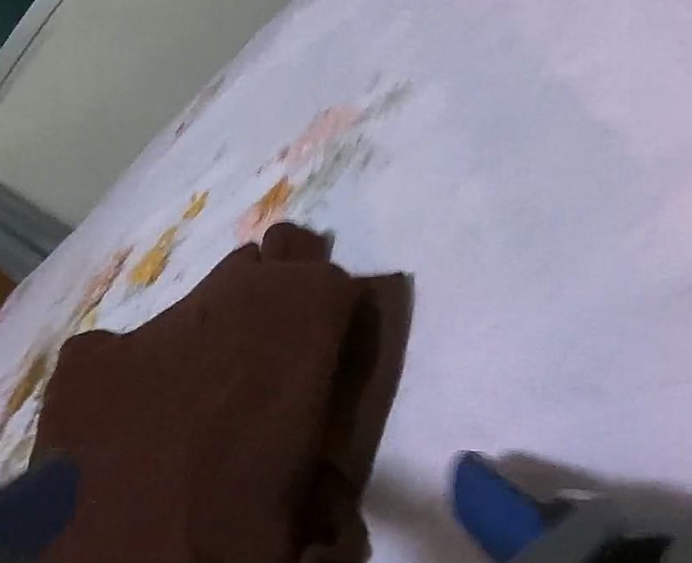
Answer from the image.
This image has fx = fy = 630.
Input: What's the distance from my viewpoint to point (605, 479)? (in mm) Just the number.
Output: 130
Input: Point (287, 76) or point (316, 160): which one is nearer the camera?
Output: point (316, 160)
Input: Please report the distance between the lens and point (623, 294). (in mm) Just the number.
Output: 157
